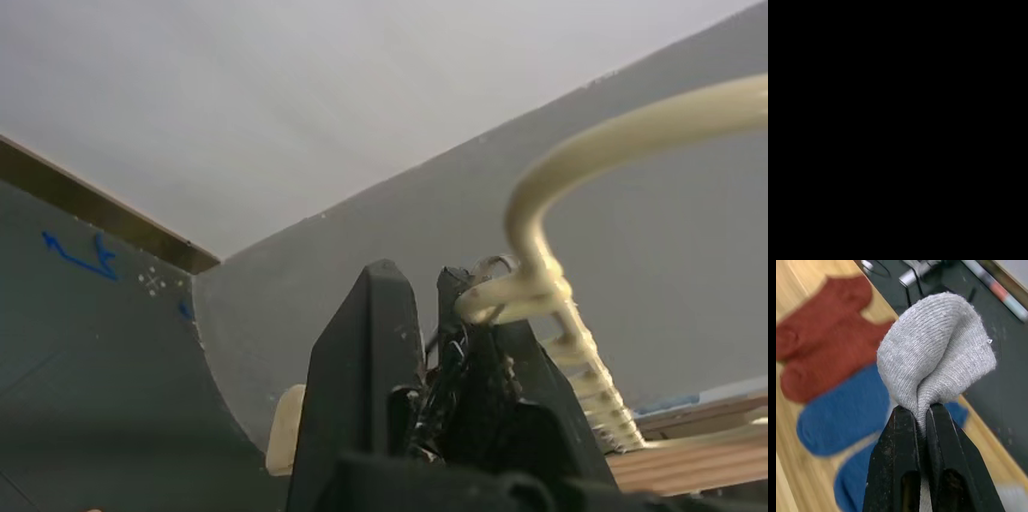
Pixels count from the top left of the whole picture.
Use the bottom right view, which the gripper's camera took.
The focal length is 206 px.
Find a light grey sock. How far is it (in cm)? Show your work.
Location: (938, 352)
Edge pixels: (895, 399), (974, 311)
Apparent size = √((974 − 895)² + (399 − 311)²) = 118 px
Real size ≈ 5.3 cm
Depth = focal length × real size / apparent size = 206 × 5.3 / 118 = 9.3 cm
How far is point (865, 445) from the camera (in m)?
0.256
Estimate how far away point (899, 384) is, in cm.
8.4
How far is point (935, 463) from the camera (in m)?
0.066
